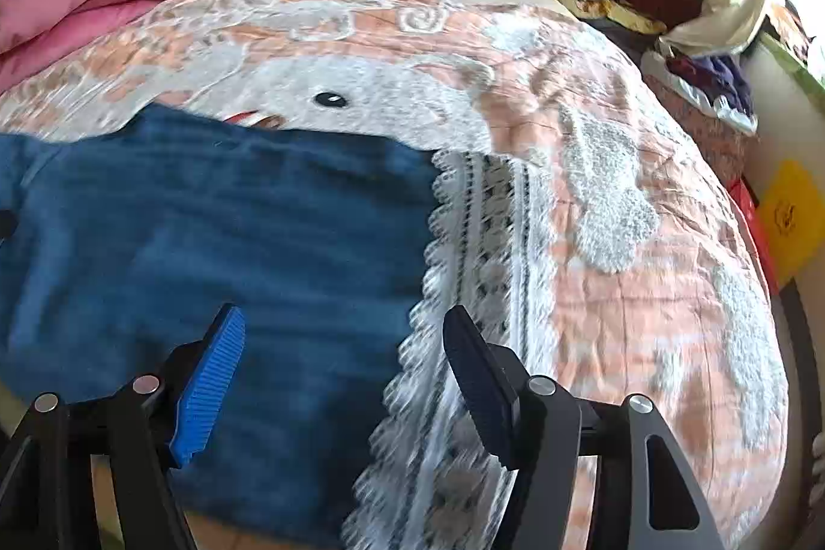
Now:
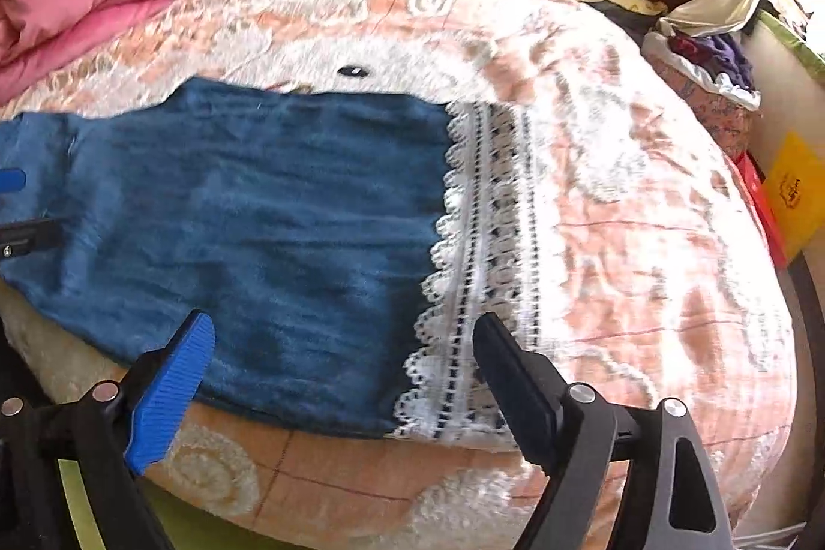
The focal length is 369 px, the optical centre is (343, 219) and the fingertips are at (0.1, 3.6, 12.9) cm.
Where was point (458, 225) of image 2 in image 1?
[436, 314]
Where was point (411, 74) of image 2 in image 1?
[396, 105]
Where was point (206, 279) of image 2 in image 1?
[145, 357]
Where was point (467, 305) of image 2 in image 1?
[435, 420]
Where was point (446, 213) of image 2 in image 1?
[424, 299]
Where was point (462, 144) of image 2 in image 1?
[449, 207]
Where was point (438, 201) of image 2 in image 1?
[416, 282]
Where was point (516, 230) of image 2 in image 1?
[504, 327]
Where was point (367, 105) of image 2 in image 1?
[339, 152]
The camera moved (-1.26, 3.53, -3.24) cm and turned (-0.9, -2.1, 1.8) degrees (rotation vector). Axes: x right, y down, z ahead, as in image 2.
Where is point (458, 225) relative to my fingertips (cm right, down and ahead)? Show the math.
In image 1: (436, 314)
Lens distortion: small
Corrected for the turn = (436, 314) rotated by (0.9, 2.1, -1.8) degrees = (453, 306)
Shift in y = 306 - 225 = 81 px
Pixels from centre = 306 - 219 = 87 px
Depth = (focal length * move down - pixels from centre * move ahead) / shift = (369 * 3.53 - 87 * (-3.24)) / 81 = (1302.57 - (-281.88)) / 81 = 1584.45 / 81 = 19.6 cm
Right of the camera ~ 6.3 cm
Down from the camera ~ 0.3 cm
From the fingertips = (right, down, depth) - fingertips = (6.3, 0.3, 19.6) - (0.1, 3.6, 12.9) = (6.2, -3.3, 6.7) cm
Between the fingers? no
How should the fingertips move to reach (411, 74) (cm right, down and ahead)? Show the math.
In image 1: (396, 105)
Lens distortion: too large to triangulate
Depth by eye ~ 31.9 cm
Right of the camera ~ 6.3 cm
Down from the camera ~ -13.5 cm
From the fingertips = (right, down, depth) - fingertips = (6.3, -13.5, 31.9) - (0.1, 3.6, 12.9) = (6.2, -17.1, 19.0) cm
Between the fingers? no
